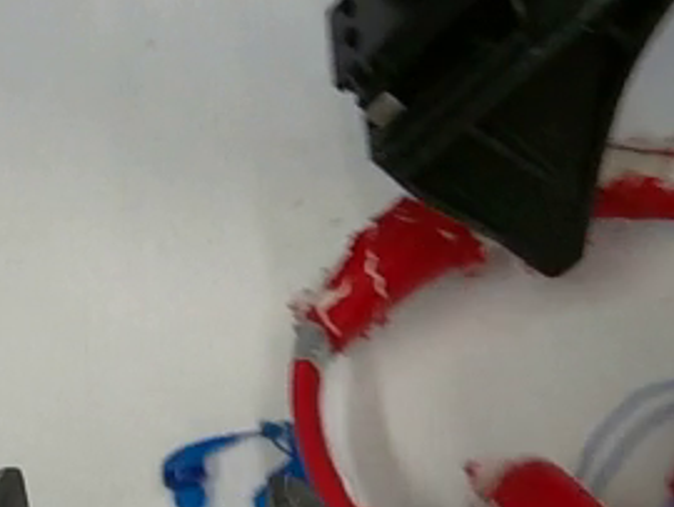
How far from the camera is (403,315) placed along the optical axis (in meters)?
0.36

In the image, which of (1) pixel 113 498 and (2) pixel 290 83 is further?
(2) pixel 290 83

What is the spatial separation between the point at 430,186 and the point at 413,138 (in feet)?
0.06

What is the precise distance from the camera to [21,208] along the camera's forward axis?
43.7 centimetres

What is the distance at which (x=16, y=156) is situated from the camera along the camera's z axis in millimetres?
455

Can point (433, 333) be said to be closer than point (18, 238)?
Yes

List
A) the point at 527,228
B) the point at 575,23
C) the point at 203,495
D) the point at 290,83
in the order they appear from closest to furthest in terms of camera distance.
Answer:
the point at 575,23, the point at 527,228, the point at 203,495, the point at 290,83

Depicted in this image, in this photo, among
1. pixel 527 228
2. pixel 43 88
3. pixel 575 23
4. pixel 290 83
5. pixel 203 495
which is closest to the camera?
pixel 575 23

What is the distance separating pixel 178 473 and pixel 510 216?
149mm

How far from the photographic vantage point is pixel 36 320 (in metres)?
0.40

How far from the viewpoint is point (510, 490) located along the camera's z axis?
258 mm

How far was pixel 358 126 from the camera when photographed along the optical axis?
1.342 ft

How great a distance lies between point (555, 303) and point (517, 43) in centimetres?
12.0

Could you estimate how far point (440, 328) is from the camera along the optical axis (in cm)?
35.5

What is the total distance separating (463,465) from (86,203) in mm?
206

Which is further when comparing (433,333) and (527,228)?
(433,333)

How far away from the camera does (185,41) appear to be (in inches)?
18.08

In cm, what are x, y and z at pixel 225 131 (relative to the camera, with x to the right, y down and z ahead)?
(-4.8, -5.1, 42.6)

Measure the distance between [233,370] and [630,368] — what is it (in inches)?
5.43

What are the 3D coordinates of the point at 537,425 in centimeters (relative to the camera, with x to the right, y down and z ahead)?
(6.5, 5.7, 32.8)

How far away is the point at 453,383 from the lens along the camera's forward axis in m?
0.34

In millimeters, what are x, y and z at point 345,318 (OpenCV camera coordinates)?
(2, 22, 331)

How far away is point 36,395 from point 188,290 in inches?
2.99
